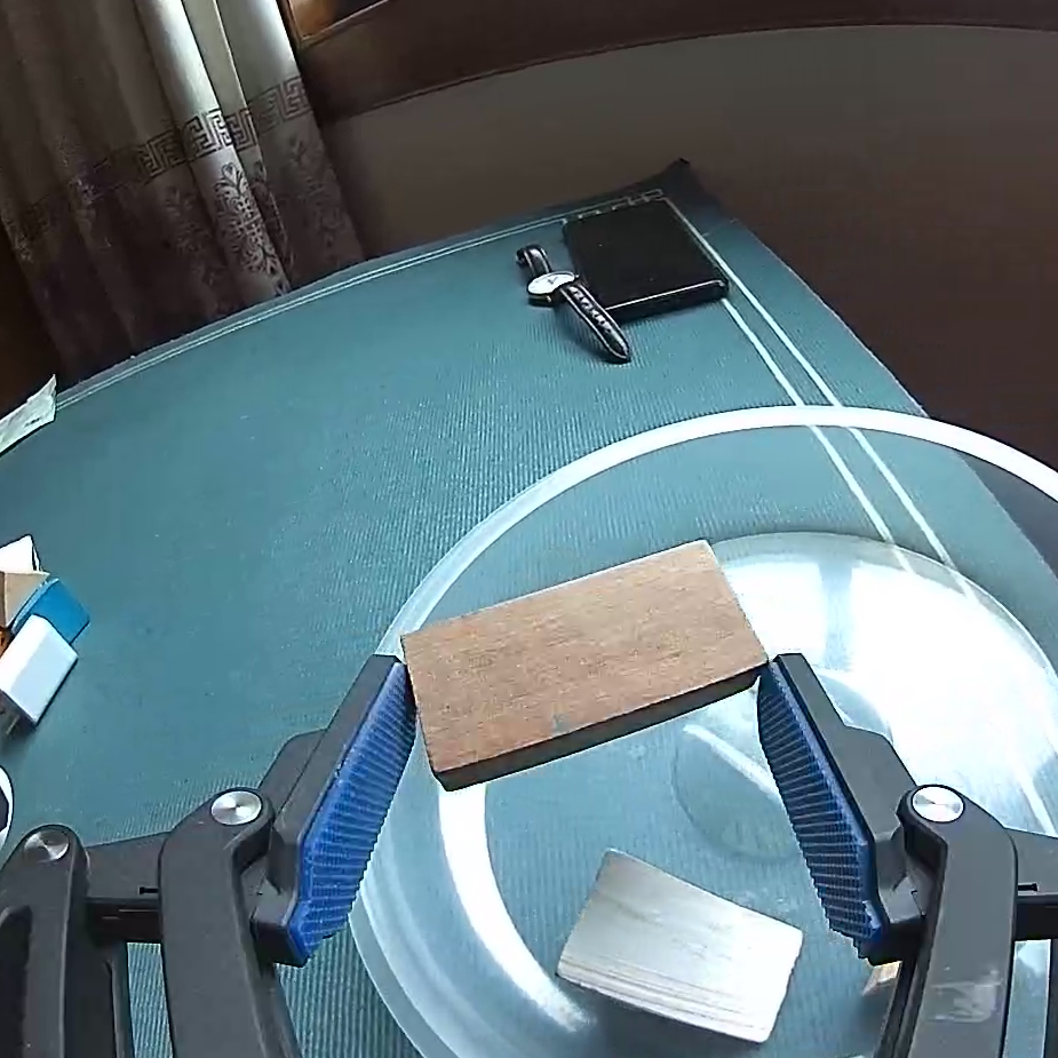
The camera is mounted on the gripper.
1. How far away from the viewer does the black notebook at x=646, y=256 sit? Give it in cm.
42.2
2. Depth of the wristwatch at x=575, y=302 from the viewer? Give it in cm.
37.5
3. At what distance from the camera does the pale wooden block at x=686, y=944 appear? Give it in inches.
4.6
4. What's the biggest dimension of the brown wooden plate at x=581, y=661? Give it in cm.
5.9
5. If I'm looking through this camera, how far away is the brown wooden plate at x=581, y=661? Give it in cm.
11.6
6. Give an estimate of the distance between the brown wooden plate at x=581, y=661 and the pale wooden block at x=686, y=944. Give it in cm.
6.5
